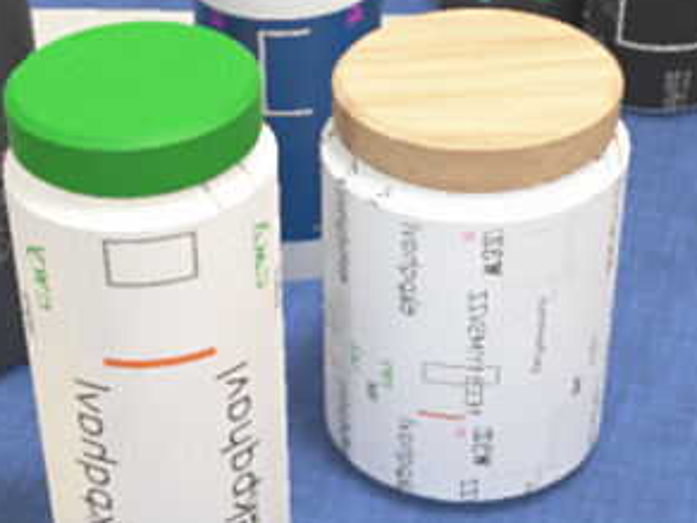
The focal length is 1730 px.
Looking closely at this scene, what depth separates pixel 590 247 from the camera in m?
0.443

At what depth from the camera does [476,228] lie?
0.425m

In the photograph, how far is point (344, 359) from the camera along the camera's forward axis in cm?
47.0

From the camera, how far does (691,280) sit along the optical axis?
1.868 feet

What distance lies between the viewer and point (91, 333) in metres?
0.379

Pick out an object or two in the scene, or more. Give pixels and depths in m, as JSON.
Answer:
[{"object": "jar", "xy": [471, 251], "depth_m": 0.429}]

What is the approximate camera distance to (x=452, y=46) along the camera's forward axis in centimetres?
45.5

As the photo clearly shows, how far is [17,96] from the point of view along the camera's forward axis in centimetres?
36.9

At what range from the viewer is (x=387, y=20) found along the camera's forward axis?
2.211 ft

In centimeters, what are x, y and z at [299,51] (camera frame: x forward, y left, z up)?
(52.5, 1.5, 6.3)
